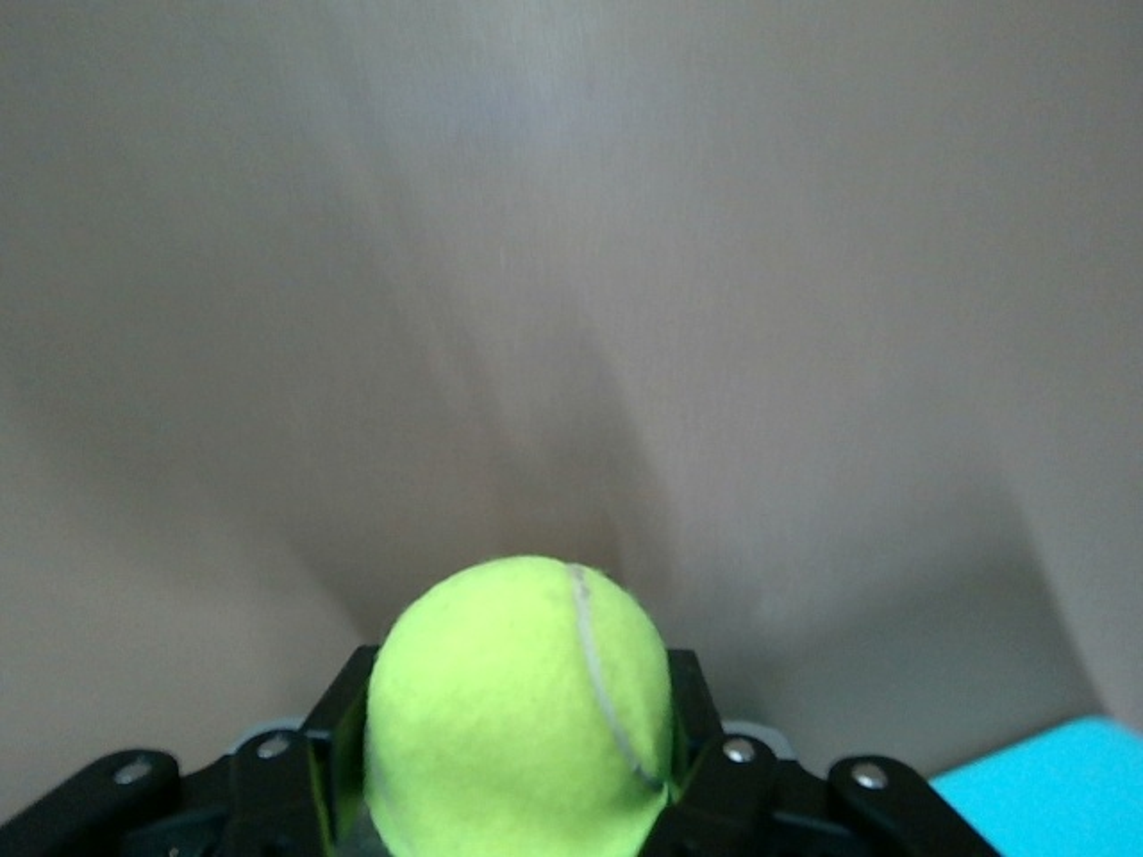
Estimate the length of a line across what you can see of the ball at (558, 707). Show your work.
Actual size ~ 5.7 cm
Opposite edges: (367, 707), (670, 707)
Size in the image = 670 - 367 = 303 px
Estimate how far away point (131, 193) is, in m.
0.164
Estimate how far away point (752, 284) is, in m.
0.168
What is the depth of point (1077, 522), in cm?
17.5
